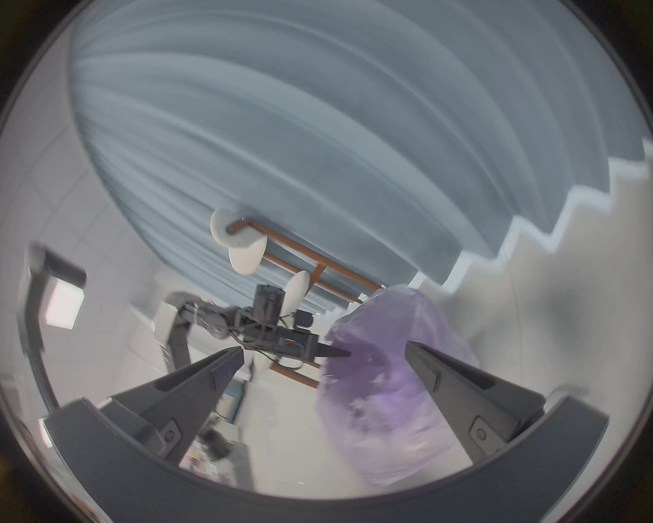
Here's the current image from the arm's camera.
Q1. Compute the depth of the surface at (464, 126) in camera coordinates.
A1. 232 millimetres

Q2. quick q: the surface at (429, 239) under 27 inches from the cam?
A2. yep

